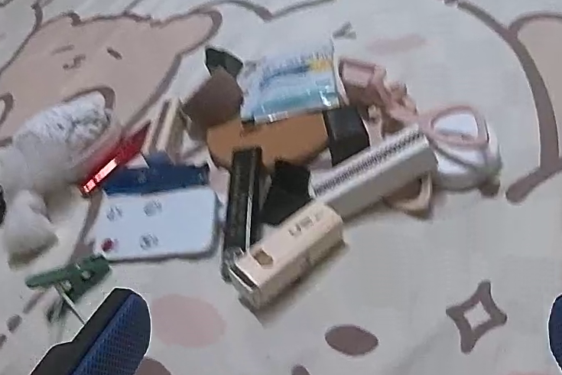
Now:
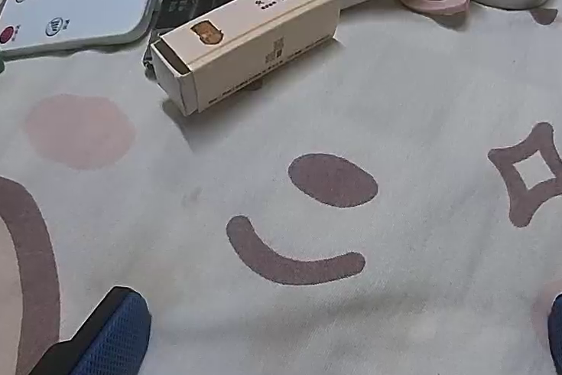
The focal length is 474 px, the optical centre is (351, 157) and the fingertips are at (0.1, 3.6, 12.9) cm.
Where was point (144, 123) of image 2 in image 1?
[229, 313]
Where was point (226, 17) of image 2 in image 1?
[272, 245]
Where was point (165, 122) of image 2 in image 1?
[243, 311]
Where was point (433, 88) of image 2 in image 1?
[410, 269]
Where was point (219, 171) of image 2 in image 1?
[282, 340]
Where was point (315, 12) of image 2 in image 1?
[328, 234]
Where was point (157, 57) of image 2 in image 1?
[233, 276]
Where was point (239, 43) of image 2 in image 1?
[284, 263]
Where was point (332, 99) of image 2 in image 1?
[346, 288]
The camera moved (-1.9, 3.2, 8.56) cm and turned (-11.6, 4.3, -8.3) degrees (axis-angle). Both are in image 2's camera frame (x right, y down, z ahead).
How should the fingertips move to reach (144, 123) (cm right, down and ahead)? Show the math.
In image 1: (229, 313)
Lens distortion: too large to triangulate
Depth ≈ 13.5 cm
Right of the camera ≈ -6.4 cm
Down from the camera ≈ -1.1 cm
Offset = (right, down, depth) − fingertips = (-6.4, -1.1, 13.5) − (0.1, 3.6, 12.9) = (-6.5, -4.7, 0.6) cm
Between the fingers? no
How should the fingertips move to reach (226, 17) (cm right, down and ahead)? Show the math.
In image 1: (272, 245)
Lens distortion: too large to triangulate
Depth ≈ 13.3 cm
Right of the camera ≈ -3.7 cm
Down from the camera ≈ -4.2 cm
Offset = (right, down, depth) − fingertips = (-3.7, -4.2, 13.3) − (0.1, 3.6, 12.9) = (-3.8, -7.8, 0.4) cm
Between the fingers? no
